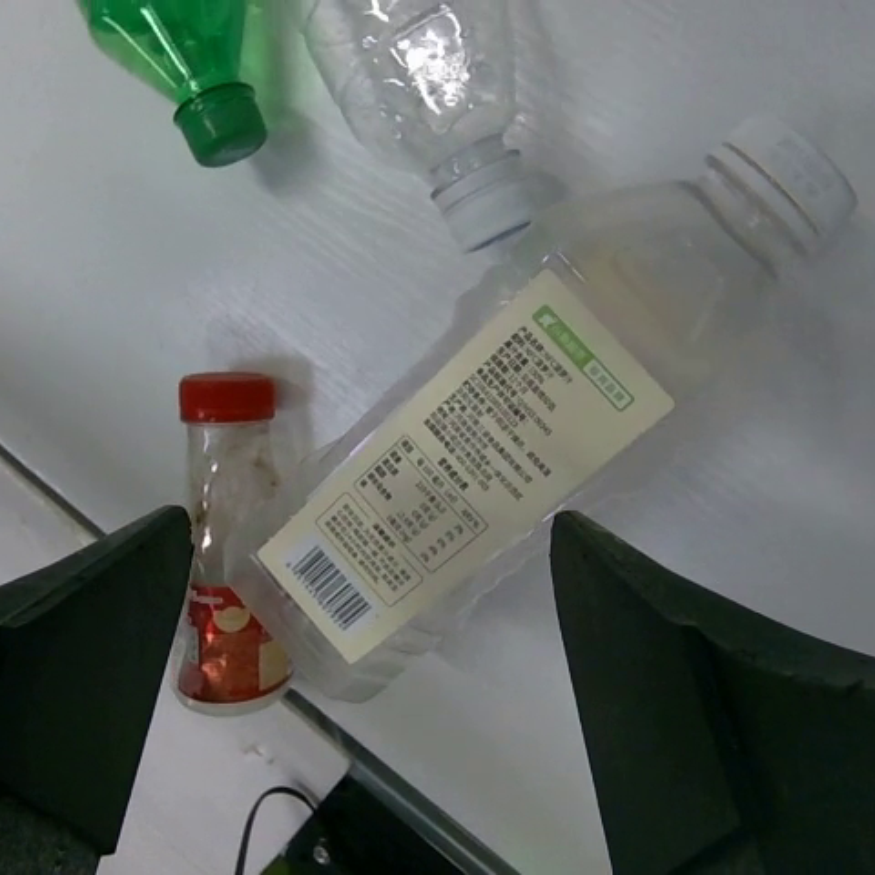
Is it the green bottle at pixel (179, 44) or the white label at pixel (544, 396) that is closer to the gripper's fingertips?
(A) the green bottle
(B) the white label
B
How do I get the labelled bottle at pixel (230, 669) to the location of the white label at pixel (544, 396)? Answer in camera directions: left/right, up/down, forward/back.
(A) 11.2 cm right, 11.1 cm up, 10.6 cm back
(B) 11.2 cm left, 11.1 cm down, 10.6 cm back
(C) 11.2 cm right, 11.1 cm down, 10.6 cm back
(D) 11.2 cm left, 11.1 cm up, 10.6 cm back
A
